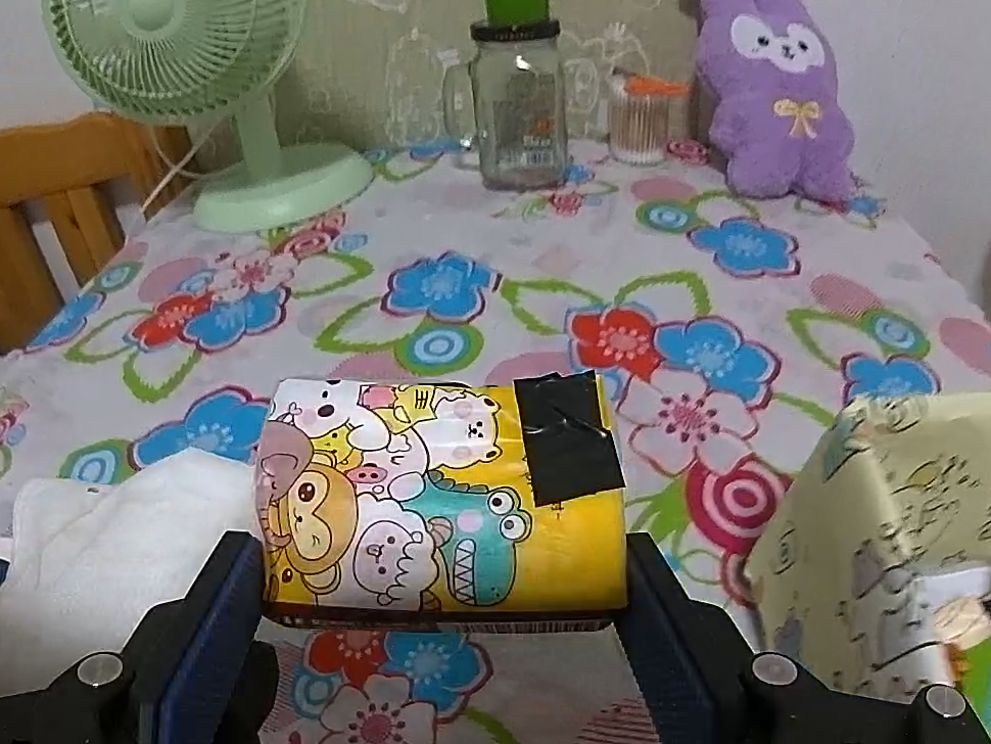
Out of the purple plush and the yellow cartoon tissue pack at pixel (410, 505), which is the smaller object in actual size?
Answer:
the yellow cartoon tissue pack
To bring the yellow cartoon tissue pack to the purple plush, is the motion to the right or to the left in the image?
Answer:
right
Moving the purple plush toward the yellow cartoon tissue pack: up or down, as seen in the picture?
Answer:
down
Depth from the camera, the yellow cartoon tissue pack as reference: is the purple plush farther or closer?
Answer:
farther
